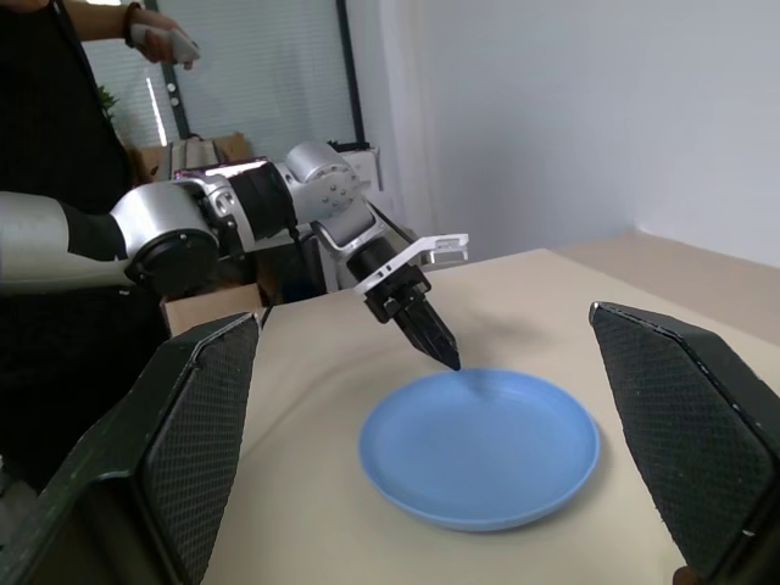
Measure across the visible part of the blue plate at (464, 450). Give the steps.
Physical size ≈ 17.5 cm
Edge pixels: (360, 450), (599, 450)
Apparent size = 599 − 360 = 239 px
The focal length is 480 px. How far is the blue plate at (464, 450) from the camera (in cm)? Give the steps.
Distance from the camera = focal length × physical size ÷ apparent size = 480 × 17.5 ÷ 239 = 35.1 cm
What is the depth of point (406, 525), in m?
0.316
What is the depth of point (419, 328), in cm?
44.9
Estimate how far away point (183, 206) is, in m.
0.367
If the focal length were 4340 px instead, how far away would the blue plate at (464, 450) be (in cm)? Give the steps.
Distance from the camera = focal length × physical size ÷ apparent size = 4340 × 17.5 ÷ 239 = 317.8 cm
